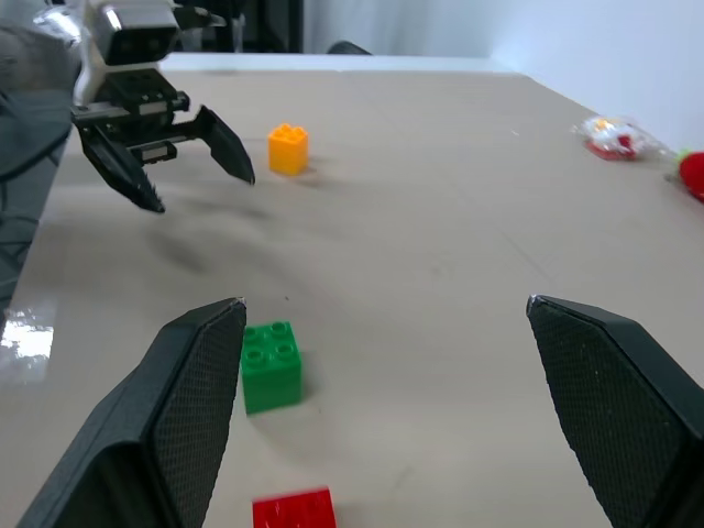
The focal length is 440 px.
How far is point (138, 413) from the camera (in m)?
0.061
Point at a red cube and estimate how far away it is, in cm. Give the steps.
Position in the image: (294, 509)
Edge pixels: (252, 507), (332, 507)
Span in pixels = 332 - 252 = 80 px
Actual span ≈ 3.0 cm
Depth = focal length * actual span / span in pixels = 440 * 3.0 / 80 = 16.5 cm
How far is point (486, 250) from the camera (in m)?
0.375
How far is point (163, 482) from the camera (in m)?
0.061
